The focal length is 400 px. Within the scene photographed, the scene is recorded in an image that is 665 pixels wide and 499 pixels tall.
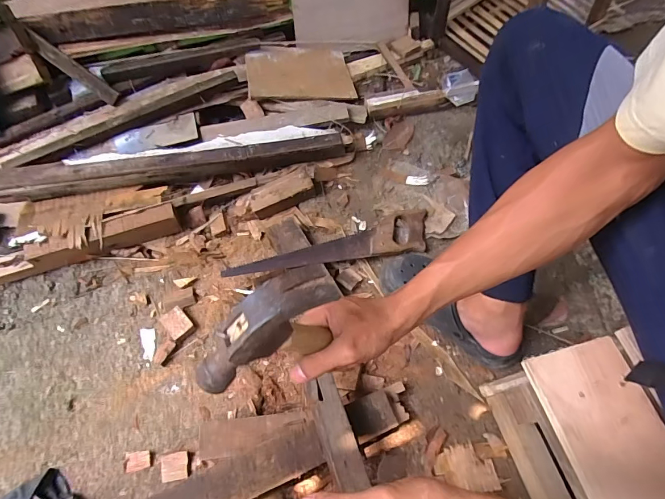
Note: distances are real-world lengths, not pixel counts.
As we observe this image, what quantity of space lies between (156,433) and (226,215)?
1.442 feet

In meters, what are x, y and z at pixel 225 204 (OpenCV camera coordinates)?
(-0.242, -0.102, 0.907)

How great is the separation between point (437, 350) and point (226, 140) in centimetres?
61.2

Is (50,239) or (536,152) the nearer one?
(536,152)

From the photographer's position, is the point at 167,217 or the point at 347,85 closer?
the point at 167,217

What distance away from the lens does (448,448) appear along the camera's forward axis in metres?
0.653

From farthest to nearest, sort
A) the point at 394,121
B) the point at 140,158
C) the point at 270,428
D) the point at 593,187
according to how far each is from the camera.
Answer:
the point at 394,121
the point at 140,158
the point at 270,428
the point at 593,187

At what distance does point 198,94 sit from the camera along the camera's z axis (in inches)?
36.04

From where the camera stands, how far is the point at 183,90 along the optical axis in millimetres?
922

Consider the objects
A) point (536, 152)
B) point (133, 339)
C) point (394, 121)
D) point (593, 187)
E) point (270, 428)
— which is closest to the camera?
point (593, 187)

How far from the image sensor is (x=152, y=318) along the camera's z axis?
76.5 cm

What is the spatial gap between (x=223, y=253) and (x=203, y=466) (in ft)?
1.303

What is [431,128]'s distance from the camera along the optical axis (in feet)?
3.299

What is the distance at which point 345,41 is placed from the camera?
3.588 ft

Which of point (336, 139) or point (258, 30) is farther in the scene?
point (258, 30)

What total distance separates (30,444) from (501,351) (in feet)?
2.577

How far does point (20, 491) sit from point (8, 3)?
962 mm

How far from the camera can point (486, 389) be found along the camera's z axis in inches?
26.82

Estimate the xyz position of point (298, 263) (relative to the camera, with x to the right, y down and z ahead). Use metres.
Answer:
(-0.064, 0.028, 0.763)

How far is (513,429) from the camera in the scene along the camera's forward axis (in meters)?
0.633

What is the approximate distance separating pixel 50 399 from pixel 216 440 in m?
0.314

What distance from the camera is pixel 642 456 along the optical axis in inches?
16.72

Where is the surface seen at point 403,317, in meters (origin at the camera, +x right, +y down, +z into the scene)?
(0.068, 0.065, 0.383)
